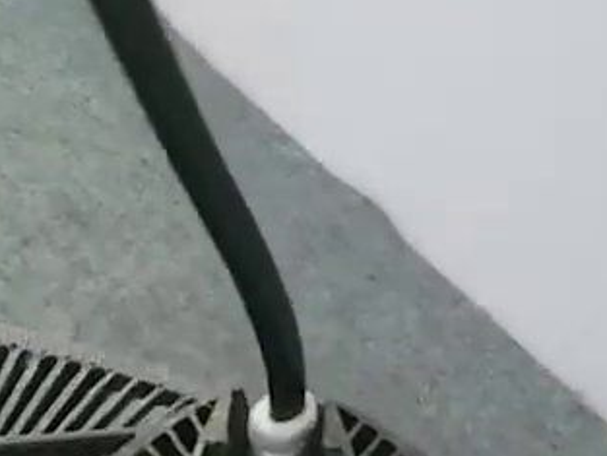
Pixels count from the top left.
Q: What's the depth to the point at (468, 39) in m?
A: 0.523 m
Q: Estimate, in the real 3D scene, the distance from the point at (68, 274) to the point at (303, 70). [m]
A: 0.238 m
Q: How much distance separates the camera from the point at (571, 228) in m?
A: 0.505 m
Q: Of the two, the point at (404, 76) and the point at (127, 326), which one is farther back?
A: the point at (404, 76)
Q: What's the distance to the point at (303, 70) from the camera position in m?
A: 0.615 m
